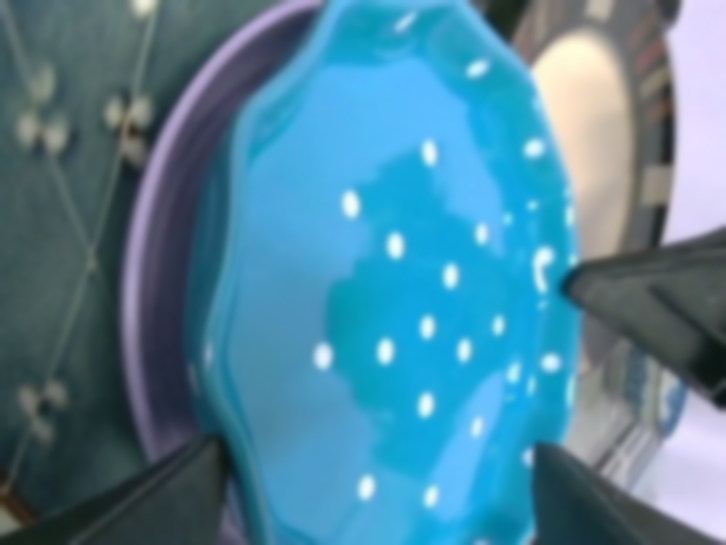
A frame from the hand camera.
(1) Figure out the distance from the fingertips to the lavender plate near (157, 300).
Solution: 6.1 centimeters.
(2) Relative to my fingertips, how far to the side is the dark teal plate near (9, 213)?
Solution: 7.4 centimeters to the left.
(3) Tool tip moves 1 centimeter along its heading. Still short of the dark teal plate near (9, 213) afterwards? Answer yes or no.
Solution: Yes.
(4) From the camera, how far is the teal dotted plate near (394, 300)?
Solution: 21.5 centimeters.
